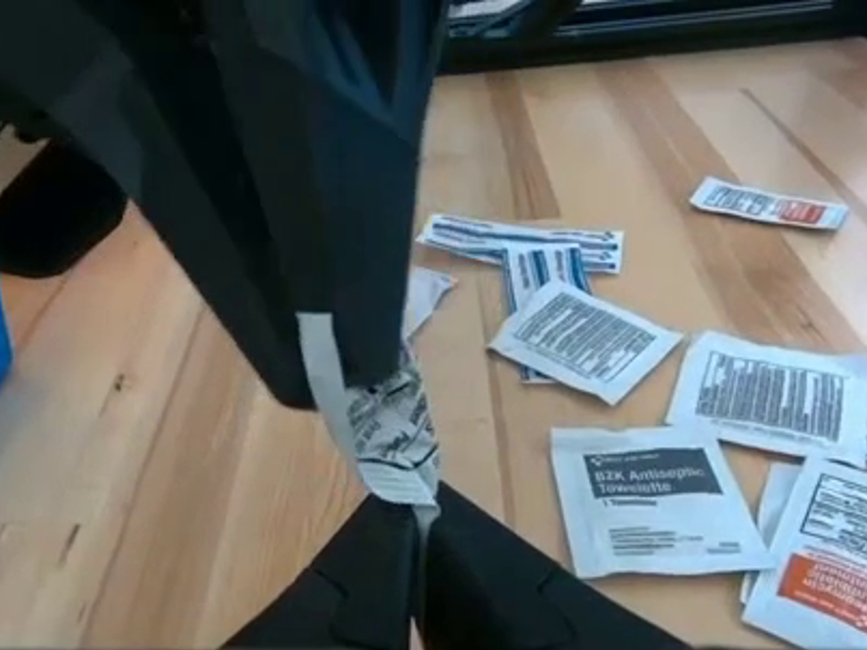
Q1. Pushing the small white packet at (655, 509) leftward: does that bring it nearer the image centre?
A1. yes

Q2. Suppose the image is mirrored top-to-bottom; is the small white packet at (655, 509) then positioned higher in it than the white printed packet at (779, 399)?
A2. yes

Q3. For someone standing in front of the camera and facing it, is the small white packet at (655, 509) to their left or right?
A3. left

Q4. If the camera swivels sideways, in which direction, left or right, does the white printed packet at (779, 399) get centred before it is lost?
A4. right

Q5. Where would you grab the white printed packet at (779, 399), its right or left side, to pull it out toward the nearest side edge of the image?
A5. right

